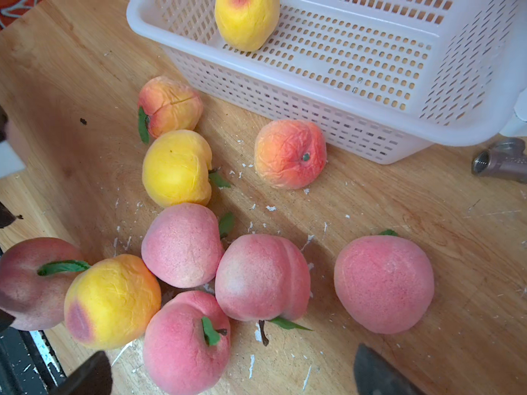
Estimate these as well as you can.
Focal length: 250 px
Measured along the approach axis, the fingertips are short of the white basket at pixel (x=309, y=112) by 20 cm.
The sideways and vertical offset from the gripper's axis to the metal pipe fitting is 27 cm right and 3 cm up.
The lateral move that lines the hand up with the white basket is 7 cm right.
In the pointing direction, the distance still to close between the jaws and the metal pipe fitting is 18 cm.
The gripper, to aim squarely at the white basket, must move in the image up.
